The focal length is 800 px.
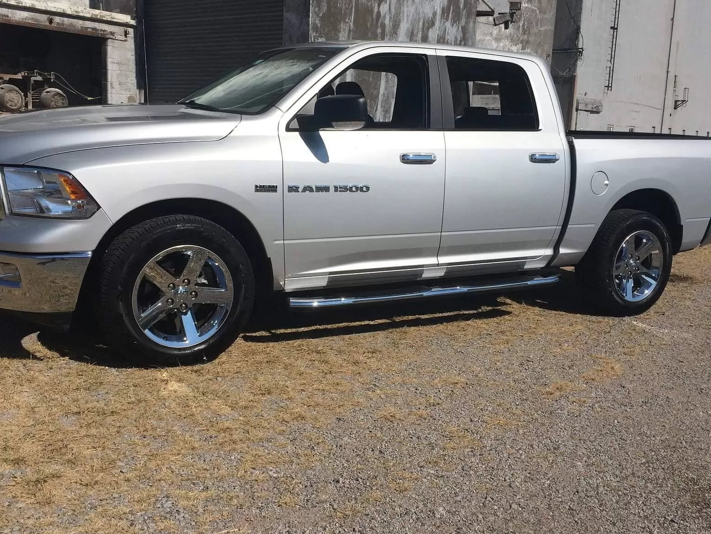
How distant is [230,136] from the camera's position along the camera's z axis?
4532 mm

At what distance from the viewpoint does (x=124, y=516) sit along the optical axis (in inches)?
115

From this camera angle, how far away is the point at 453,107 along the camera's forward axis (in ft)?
18.0

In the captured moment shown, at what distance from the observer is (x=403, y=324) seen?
5.79 meters

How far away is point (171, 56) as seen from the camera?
15.8 m

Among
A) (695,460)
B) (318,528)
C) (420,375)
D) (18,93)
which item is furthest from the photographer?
(18,93)

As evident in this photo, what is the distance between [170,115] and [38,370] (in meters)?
1.65

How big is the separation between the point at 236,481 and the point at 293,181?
197 cm

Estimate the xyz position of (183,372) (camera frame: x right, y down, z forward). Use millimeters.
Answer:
(-971, 594, 4487)

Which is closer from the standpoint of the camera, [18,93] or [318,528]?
[318,528]

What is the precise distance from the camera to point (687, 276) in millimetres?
8276

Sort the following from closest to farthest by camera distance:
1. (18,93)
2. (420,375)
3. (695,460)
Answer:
(695,460) < (420,375) < (18,93)

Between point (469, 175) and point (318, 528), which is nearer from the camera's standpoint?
point (318, 528)

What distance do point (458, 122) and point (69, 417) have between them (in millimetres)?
3301

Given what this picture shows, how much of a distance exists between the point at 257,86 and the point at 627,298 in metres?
3.38

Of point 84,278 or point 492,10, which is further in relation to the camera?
point 492,10

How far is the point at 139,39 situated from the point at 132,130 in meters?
12.8

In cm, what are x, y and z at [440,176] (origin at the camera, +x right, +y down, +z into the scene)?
(56, -59, 523)

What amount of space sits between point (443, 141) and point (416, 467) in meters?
2.48

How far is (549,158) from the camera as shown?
5.76 m

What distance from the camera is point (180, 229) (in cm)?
435

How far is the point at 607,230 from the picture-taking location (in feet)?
20.4

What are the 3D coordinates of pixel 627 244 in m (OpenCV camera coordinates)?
(2.15, -0.18, 6.33)
